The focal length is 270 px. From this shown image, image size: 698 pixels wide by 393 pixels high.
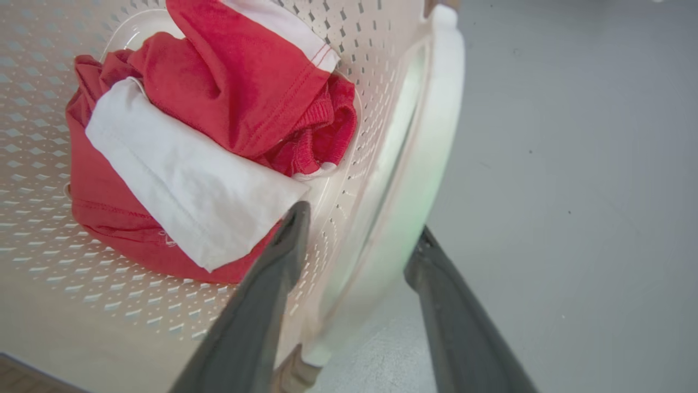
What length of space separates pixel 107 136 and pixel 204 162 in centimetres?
6.3

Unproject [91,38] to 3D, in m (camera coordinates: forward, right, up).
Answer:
(0.227, -0.227, 0.139)

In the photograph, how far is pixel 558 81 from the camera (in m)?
0.24

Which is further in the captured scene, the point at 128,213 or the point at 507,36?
the point at 507,36

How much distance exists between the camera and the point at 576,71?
0.24 meters

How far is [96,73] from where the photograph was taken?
0.636ft

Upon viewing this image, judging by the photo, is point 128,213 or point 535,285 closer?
point 128,213

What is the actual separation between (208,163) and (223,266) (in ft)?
0.25

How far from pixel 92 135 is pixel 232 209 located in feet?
0.34

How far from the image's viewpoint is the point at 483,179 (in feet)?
0.80

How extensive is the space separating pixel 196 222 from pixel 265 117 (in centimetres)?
9.0

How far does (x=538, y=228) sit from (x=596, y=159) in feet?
0.28

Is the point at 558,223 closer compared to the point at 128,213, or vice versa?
the point at 128,213

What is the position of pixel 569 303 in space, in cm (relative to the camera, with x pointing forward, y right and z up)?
(24.0, 20.6, -10.1)

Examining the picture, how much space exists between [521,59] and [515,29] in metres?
0.03

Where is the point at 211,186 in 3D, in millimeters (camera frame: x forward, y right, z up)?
(192, -96, 6)

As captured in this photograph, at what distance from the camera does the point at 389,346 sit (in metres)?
0.24

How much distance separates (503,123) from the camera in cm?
24.5

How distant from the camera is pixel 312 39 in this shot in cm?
20.4

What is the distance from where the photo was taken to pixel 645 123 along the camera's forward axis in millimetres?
240

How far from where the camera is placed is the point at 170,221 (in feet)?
0.59
